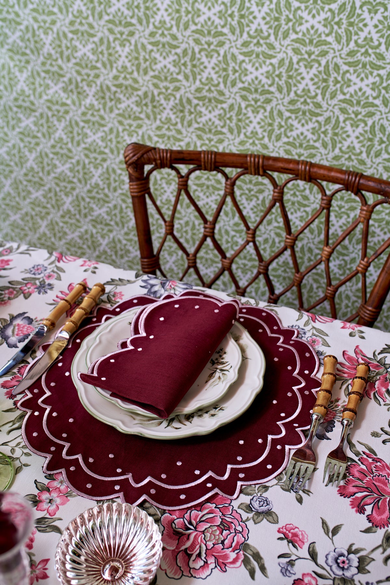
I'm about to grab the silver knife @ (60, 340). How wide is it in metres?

0.018

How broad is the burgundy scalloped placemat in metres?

0.348

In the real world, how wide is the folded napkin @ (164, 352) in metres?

0.118

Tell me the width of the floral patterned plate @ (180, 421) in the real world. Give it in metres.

0.220

